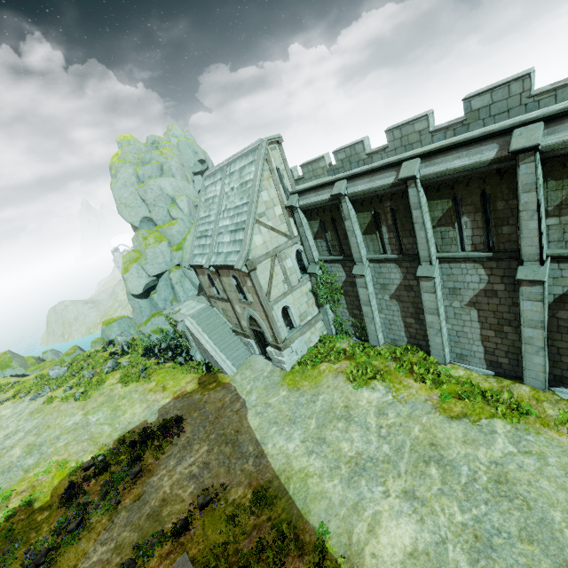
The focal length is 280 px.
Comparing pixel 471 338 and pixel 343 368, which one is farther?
pixel 343 368

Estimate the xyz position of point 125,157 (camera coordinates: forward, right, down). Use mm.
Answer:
(29453, -16429, -13116)

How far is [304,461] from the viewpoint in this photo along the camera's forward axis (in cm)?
1225

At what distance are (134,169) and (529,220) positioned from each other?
31863mm

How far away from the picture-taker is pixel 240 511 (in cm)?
1117

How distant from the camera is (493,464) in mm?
9461

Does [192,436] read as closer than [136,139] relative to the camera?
Yes

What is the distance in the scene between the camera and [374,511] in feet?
31.5

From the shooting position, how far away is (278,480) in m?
11.9

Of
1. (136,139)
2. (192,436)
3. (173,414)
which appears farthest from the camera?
(136,139)

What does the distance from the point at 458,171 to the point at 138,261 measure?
2681cm

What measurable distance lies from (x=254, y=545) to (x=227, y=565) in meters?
1.00

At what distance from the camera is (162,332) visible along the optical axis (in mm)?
28969

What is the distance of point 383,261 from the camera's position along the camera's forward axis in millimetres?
15078

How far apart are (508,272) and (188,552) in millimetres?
15858

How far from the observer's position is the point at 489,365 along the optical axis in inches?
512

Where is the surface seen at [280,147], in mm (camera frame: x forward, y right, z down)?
(17172, -241, -8237)

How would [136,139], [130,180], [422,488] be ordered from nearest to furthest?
[422,488] → [130,180] → [136,139]

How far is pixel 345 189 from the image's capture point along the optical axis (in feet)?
47.0

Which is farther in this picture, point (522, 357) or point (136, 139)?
point (136, 139)

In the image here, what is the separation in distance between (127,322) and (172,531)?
26598mm

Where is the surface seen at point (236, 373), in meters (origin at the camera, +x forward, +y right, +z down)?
(20.17, -3.37, 6.34)

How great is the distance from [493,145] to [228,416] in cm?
1748
